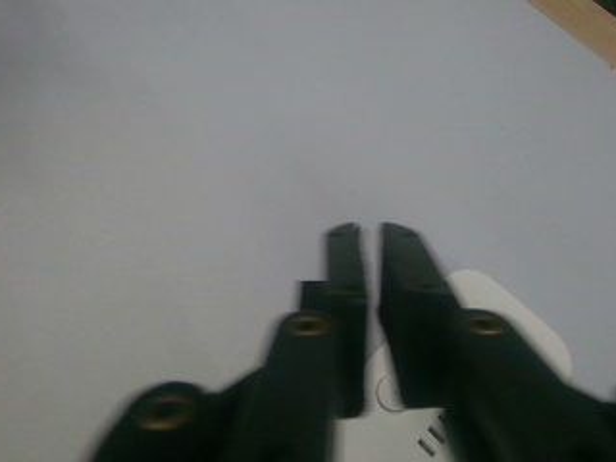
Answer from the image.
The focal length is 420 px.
Relative to the camera, the spot at pixel x=549, y=181 sits at a depth of 0.27 m.
From the lens, the spot at pixel x=35, y=324 is about 0.21 m away.
The camera depth at the spot at pixel x=332, y=116 is 0.29 m.
